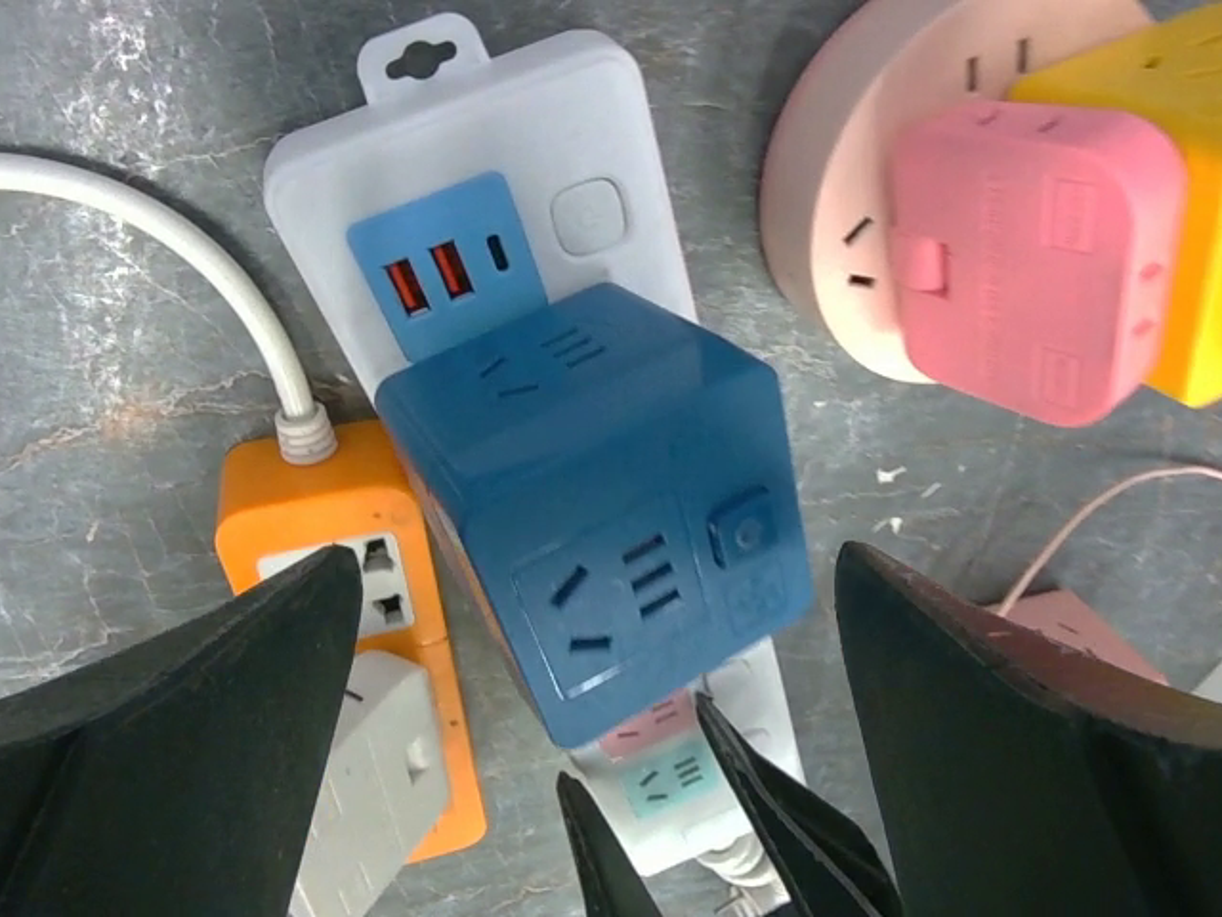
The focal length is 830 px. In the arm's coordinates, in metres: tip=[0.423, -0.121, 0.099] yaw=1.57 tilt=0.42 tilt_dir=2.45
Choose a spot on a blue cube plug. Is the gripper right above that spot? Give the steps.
Blue cube plug: pixel (589, 430)
Going straight down, the gripper lands at: (594, 564)
Gap right in the picture ~ -0.001 m
Gap up in the picture ~ 0.029 m
Picture right, in the arm's axes = (cos(yaw), sin(yaw)) = (cos(1.57), sin(1.57)) = (0.001, 1.000)
Picture up, in the arm's axes = (-sin(yaw), cos(yaw)) = (-1.000, 0.001)
Move = gap right * picture right + gap up * picture up = -0.001 * (0.001, 1.000) + 0.029 * (-1.000, 0.001) = (-0.029, -0.001) m
Target = tip + move = (0.423, -0.121) + (-0.029, -0.001) = (0.394, -0.122) m
Length of the move = sqrt((-0.029)**2 + (-0.001)**2) = 0.029 m
Lined up (within 0.02 m)? 0.029 >= 0.02, so no
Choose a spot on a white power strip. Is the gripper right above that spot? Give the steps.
White power strip: pixel (533, 115)
Going straight down, the gripper lands at: (594, 564)
Gap right in the picture ~ 0.004 m
Gap up in the picture ~ 0.066 m
Picture right, in the arm's axes = (cos(yaw), sin(yaw)) = (cos(1.57), sin(1.57)) = (0.001, 1.000)
Picture up, in the arm's axes = (-sin(yaw), cos(yaw)) = (-1.000, 0.001)
Move = gap right * picture right + gap up * picture up = 0.004 * (0.001, 1.000) + 0.066 * (-1.000, 0.001) = (-0.066, 0.004) m
Target = tip + move = (0.423, -0.121) + (-0.066, 0.004) = (0.357, -0.117) m
Length of the move = sqrt((-0.066)**2 + 0.004**2) = 0.066 m
Lined up (within 0.02 m)? 0.066 >= 0.02, so no
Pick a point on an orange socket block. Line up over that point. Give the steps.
Orange socket block: pixel (340, 501)
Going straight down, the gripper lands at: (594, 564)
Gap right in the picture ~ -0.047 m
Gap up in the picture ~ -0.017 m, after correcting for the viewing angle (in raw pixels, the point is above the landing spot)
Picture right, in the arm's axes = (cos(yaw), sin(yaw)) = (cos(1.57), sin(1.57)) = (0.001, 1.000)
Picture up, in the arm's axes = (-sin(yaw), cos(yaw)) = (-1.000, 0.001)
Move = gap right * picture right + gap up * picture up = -0.047 * (0.001, 1.000) + (-0.017) * (-1.000, 0.001) = (0.017, -0.047) m
Target = tip + move = (0.423, -0.121) + (0.017, -0.047) = (0.440, -0.168) m
Length of the move = sqrt(0.017**2 + (-0.047)**2) = 0.050 m
Lined up before moving (within 0.02 m)? 0.050 >= 0.02, so no
